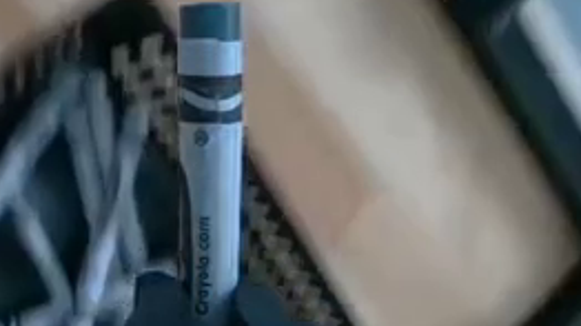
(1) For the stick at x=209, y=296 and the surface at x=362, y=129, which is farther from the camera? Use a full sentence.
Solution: Ranking the stick at x=209, y=296 and the surface at x=362, y=129 by depth, the farther comes out as the surface at x=362, y=129.
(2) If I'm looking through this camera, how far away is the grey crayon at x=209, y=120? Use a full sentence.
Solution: In this image, the depth of the grey crayon at x=209, y=120 is roughly 9.2 cm.
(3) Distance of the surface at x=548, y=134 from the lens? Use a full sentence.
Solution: Relative to the camera, the surface at x=548, y=134 sits at a depth of 32.1 cm.
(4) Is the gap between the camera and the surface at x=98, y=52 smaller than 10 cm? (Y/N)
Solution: N.
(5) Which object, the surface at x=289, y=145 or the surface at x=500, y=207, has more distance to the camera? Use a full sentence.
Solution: Out of the surface at x=289, y=145 and the surface at x=500, y=207, the one further from the camera is the surface at x=500, y=207.
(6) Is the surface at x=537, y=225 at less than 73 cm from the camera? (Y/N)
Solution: Y.
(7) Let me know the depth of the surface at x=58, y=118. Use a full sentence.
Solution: The camera's distance to the surface at x=58, y=118 comes out to 22.2 cm.
